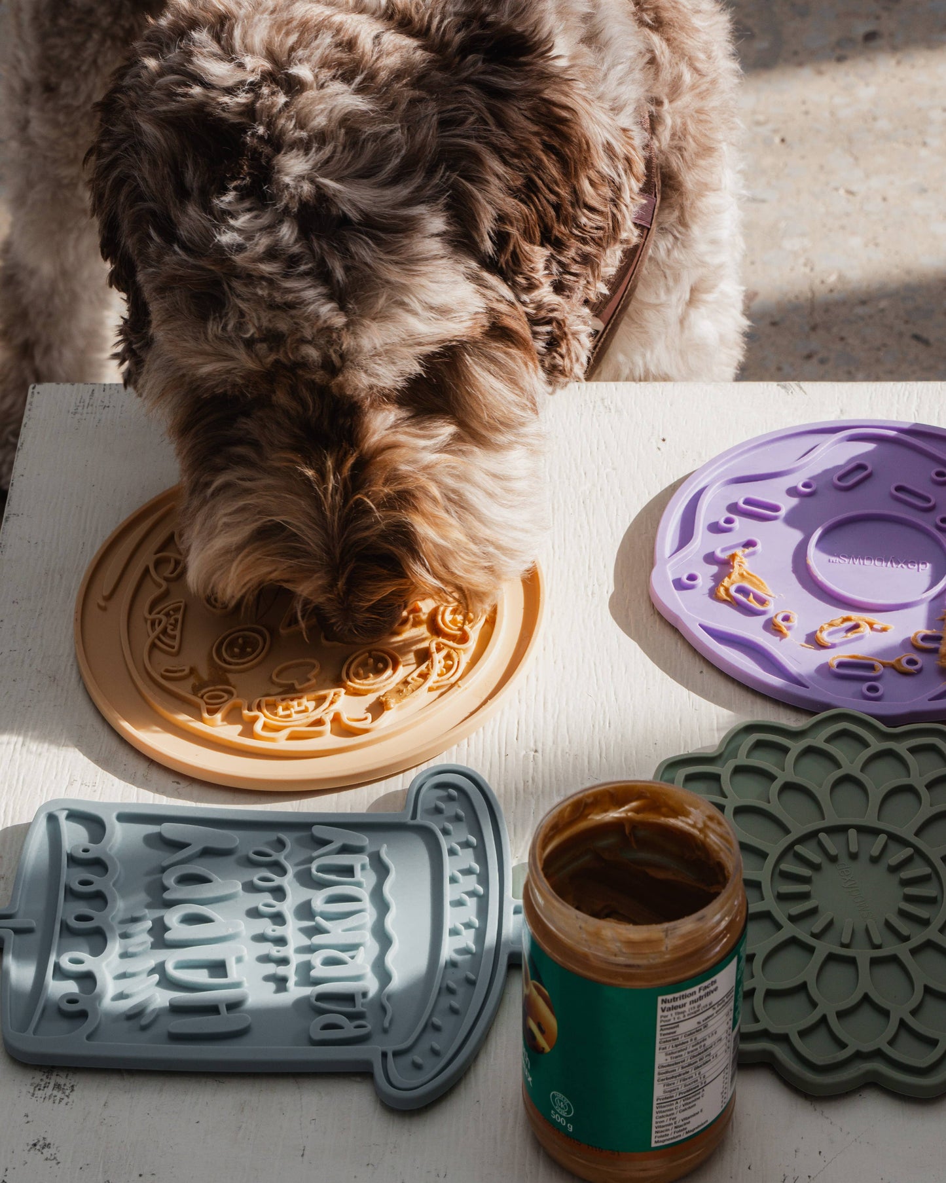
Is the distance from the camera to the beige round lick mat at x=281, y=673 smaller than the distance from the camera to the green jar label at x=629, y=1053? Yes or no? Answer: No.
does the camera sit more than 67cm from the brown leather collar strap at x=627, y=265
Yes or no? Answer: Yes.
From the brown leather collar strap at x=627, y=265, how far is the beige round lick mat at x=281, y=673? Answer: 30.3cm.
Estimate the camera's range to point x=660, y=116. Answer: 105.0cm.
